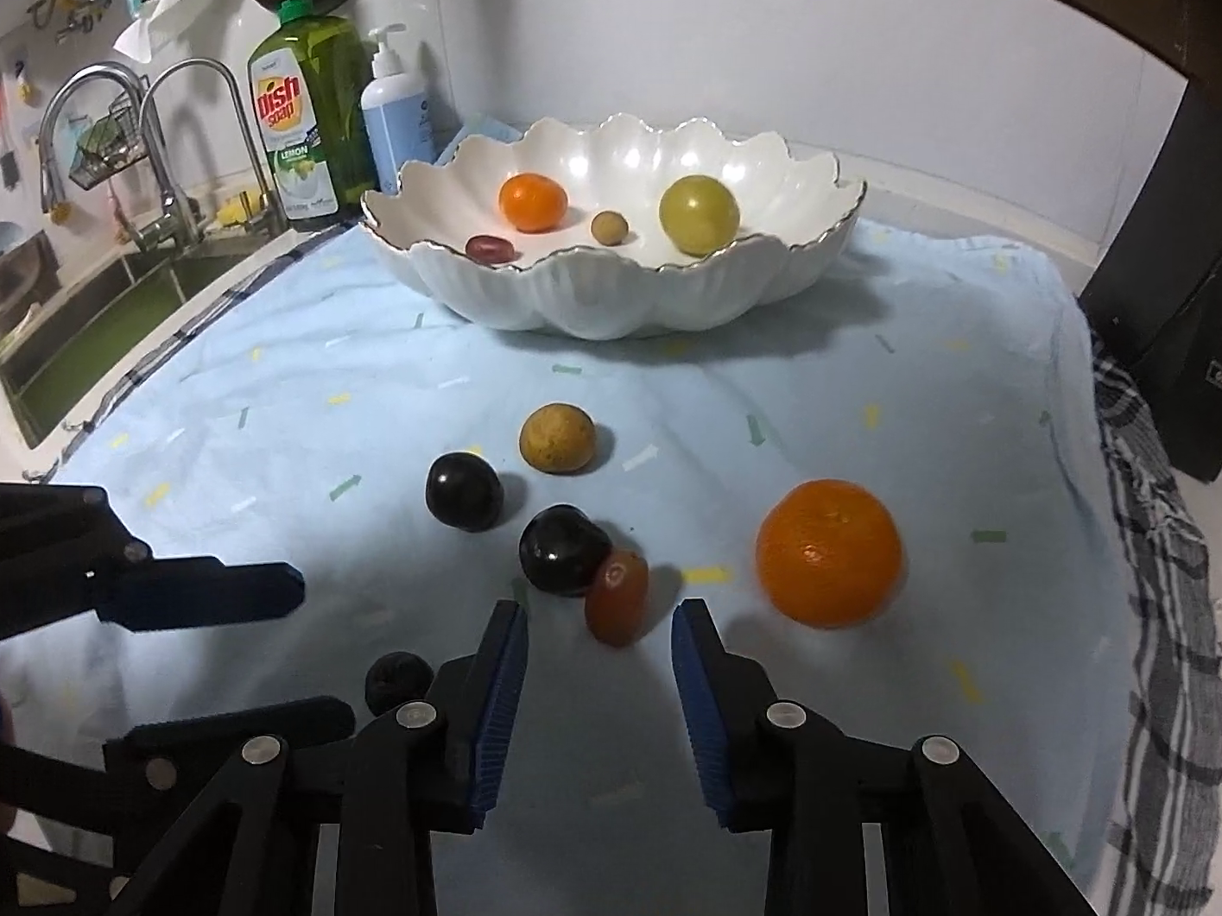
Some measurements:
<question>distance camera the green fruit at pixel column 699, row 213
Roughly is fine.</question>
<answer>Roughly 27 cm.</answer>
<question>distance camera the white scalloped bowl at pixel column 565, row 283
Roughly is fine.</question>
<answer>Roughly 18 cm.</answer>
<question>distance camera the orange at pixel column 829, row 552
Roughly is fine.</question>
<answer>Roughly 13 cm.</answer>
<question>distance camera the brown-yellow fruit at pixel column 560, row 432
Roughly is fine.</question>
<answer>Roughly 18 cm.</answer>
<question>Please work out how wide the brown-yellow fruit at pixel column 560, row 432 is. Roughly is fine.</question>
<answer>That'd be about 3 cm.</answer>
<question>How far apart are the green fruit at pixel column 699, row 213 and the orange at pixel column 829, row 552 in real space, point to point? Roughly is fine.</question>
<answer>Somewhere around 21 cm.</answer>
